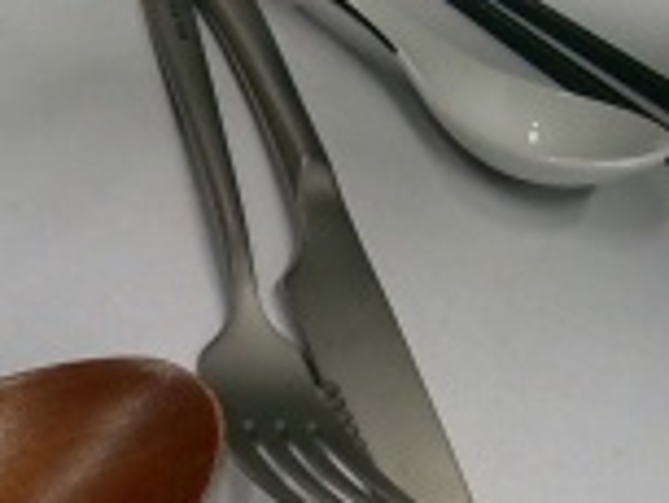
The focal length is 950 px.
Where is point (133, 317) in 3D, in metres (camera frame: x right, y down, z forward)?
(-0.038, 0.012, 0.178)

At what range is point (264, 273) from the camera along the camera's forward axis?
196 mm

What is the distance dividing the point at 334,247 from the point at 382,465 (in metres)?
0.054

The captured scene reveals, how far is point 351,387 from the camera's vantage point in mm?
178

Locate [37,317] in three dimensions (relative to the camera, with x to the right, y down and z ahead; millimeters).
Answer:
(-55, 12, 170)

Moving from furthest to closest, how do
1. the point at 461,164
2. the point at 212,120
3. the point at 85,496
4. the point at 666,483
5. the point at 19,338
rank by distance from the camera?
the point at 461,164 > the point at 212,120 > the point at 666,483 > the point at 19,338 > the point at 85,496

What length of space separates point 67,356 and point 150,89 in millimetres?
88

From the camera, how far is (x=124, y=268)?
186mm

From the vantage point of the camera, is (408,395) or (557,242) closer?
(408,395)

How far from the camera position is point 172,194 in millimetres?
207

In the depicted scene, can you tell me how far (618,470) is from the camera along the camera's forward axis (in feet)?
0.621

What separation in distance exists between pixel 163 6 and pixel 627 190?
12.7cm

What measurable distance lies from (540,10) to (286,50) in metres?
0.093

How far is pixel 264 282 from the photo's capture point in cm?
19.5

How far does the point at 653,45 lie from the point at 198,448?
237mm

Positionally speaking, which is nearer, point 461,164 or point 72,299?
point 72,299

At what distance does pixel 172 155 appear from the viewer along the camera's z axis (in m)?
0.217

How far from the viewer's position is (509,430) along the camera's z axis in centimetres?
18.8

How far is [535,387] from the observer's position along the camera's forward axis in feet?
0.652

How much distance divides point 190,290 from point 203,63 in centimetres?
7.5

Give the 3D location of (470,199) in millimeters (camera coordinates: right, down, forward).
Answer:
(30, -12, 239)

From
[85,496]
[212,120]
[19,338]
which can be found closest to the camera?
[85,496]

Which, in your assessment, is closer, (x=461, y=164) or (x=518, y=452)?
(x=518, y=452)
